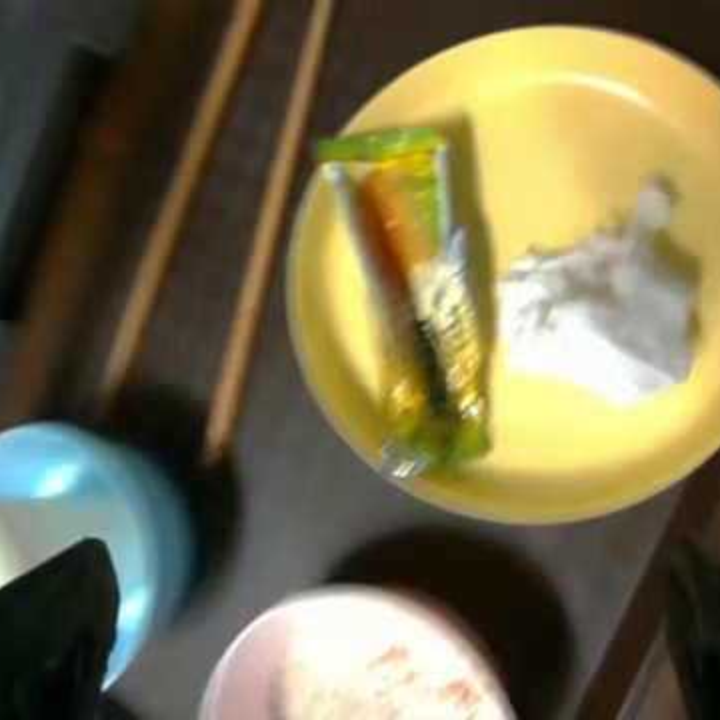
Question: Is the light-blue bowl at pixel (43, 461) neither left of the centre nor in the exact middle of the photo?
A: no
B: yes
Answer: A

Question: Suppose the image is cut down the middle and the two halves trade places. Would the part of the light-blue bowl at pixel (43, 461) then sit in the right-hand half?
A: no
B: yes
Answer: B

